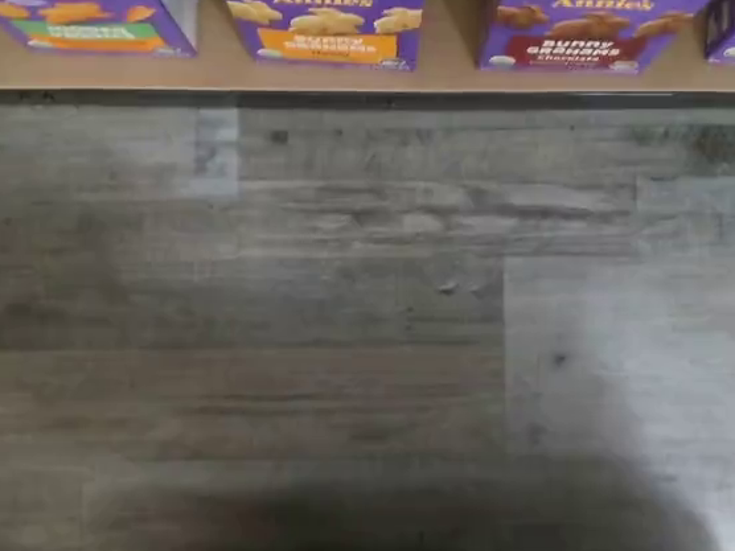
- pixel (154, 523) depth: 72.5 cm.
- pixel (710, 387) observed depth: 72.9 cm.
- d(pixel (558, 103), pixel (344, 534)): 44.6 cm.
